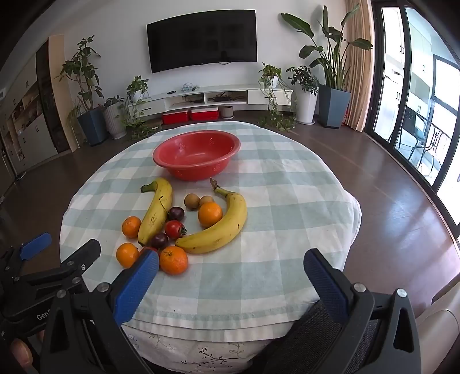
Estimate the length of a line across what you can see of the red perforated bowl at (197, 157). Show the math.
True size ≈ 17.3 cm
Edge pixels: (154, 162), (239, 149)
Size in the image = sqrt((239 - 154)^2 + (162 - 149)^2) = 86 px
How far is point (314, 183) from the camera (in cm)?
34.7
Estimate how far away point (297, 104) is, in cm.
182.6
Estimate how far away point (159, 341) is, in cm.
14.4
